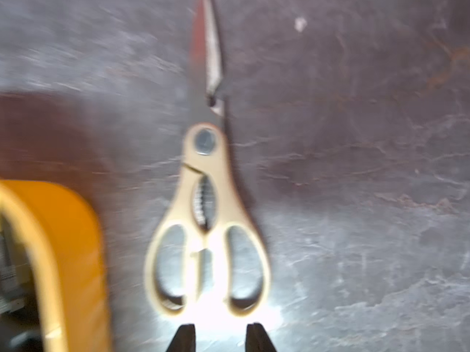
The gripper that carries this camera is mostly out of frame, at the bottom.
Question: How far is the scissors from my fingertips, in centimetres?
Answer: 10.5 cm.

